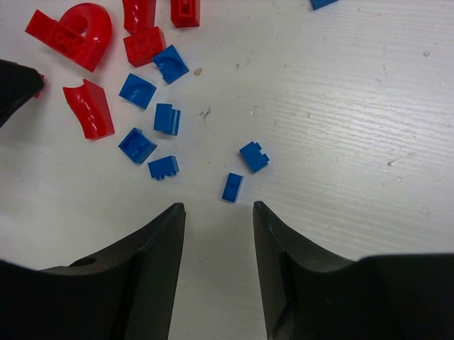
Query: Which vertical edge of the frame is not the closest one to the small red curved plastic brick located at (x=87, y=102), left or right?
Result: Right
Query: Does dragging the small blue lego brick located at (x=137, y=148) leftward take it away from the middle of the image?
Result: Yes
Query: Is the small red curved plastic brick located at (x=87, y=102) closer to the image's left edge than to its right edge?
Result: Yes
